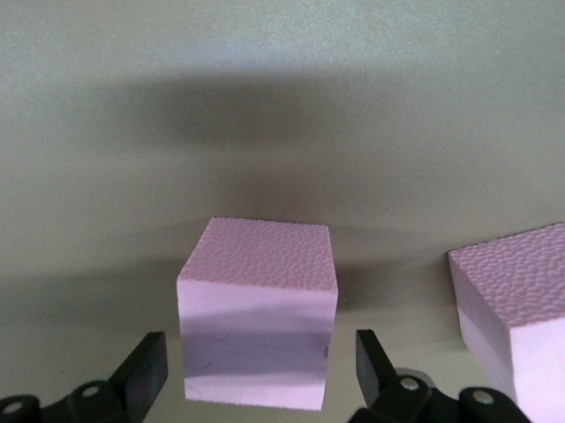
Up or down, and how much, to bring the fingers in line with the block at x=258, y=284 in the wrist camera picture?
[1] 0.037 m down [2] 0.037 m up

[2] 0.037 m up

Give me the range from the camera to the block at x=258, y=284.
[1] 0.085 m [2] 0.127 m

[2] 0.127 m

